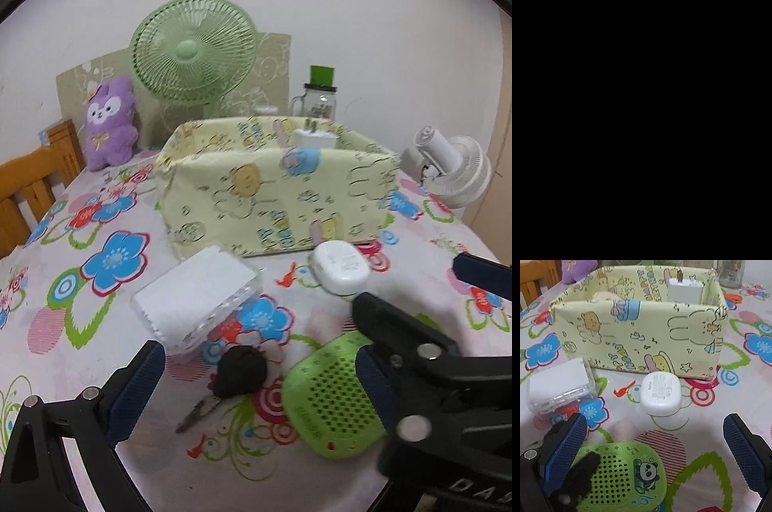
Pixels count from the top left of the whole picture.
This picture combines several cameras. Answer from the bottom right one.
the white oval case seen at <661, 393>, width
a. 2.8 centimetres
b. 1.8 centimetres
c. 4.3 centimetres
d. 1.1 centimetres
c.

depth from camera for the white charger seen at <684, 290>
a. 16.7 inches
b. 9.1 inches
b.

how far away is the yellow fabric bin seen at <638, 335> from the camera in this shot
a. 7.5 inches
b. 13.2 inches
a.

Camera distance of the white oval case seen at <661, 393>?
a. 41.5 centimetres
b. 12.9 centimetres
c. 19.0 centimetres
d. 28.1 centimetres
c.

